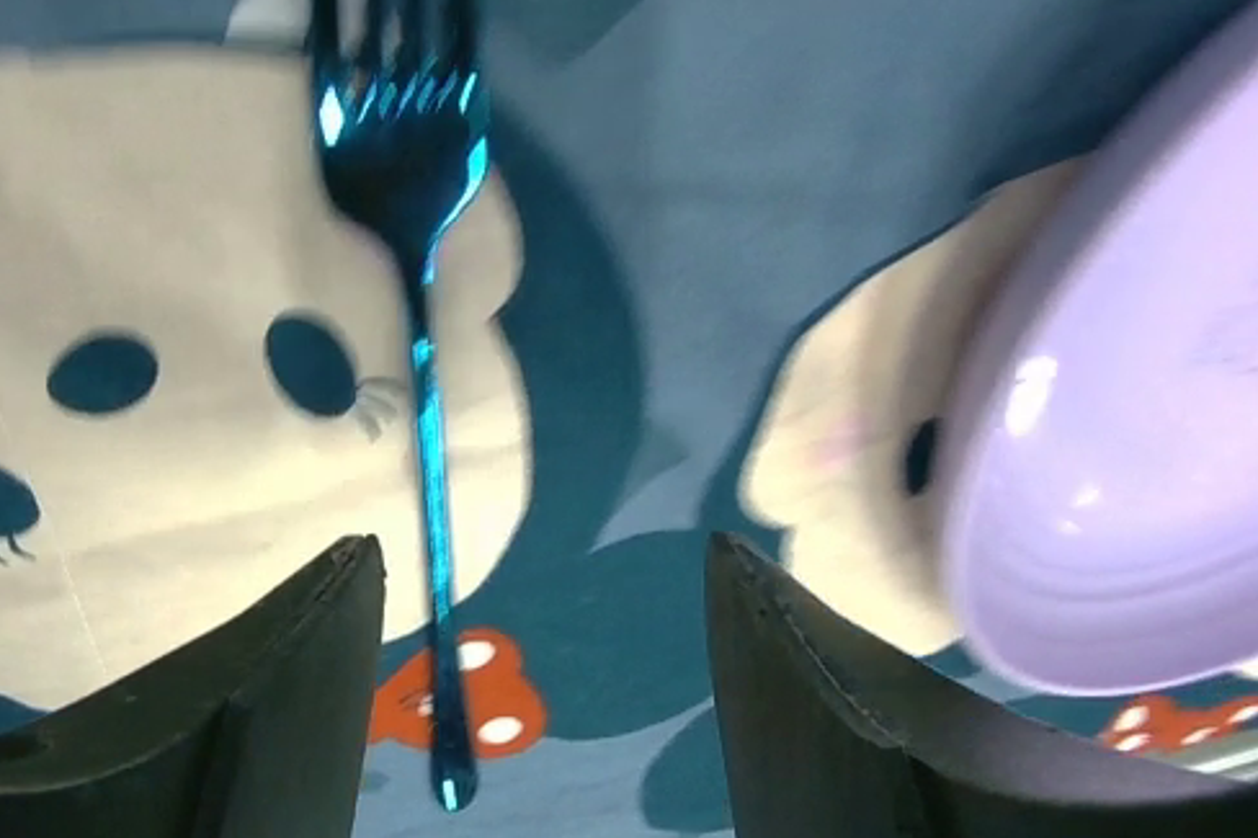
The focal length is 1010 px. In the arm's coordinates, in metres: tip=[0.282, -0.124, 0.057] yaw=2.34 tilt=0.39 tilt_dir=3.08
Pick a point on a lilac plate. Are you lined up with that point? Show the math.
Lilac plate: pixel (1143, 467)
Spot straight below the gripper: (483, 430)
Offset right in the picture ≈ 0.158 m
Offset up in the picture ≈ -0.043 m
Picture right, in the arm's axes = (cos(yaw), sin(yaw)) = (cos(2.34), sin(2.34)) = (-0.696, 0.718)
Picture up, in the arm's axes = (-sin(yaw), cos(yaw)) = (-0.718, -0.696)
Move = offset right × picture right + offset up × picture up = 0.158 × (-0.696, 0.718) + (-0.043) × (-0.718, -0.696) = (-0.079, 0.143) m
Target = tip + move = (0.282, -0.124) + (-0.079, 0.143) = (0.203, 0.019) m
Length of the move = √((-0.079)² + 0.143²) = 0.163 m
Lined up (within 0.02 m)? 0.163 ≥ 0.02, so no
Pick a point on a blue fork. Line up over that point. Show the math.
Blue fork: pixel (403, 112)
Spot straight below the gripper: (483, 430)
Offset right in the picture ≈ -0.009 m
Offset up in the picture ≈ 0.058 m
Picture right, in the arm's axes = (cos(yaw), sin(yaw)) = (cos(2.34), sin(2.34)) = (-0.696, 0.718)
Picture up, in the arm's axes = (-sin(yaw), cos(yaw)) = (-0.718, -0.696)
Move = offset right × picture right + offset up × picture up = -0.009 × (-0.696, 0.718) + 0.058 × (-0.718, -0.696) = (-0.035, -0.047) m
Target = tip + move = (0.282, -0.124) + (-0.035, -0.047) = (0.247, -0.171) m
Length of the move = √((-0.035)² + (-0.047)²) = 0.059 m
Lined up to begin with (within 0.02 m)? 0.059 ≥ 0.02, so no
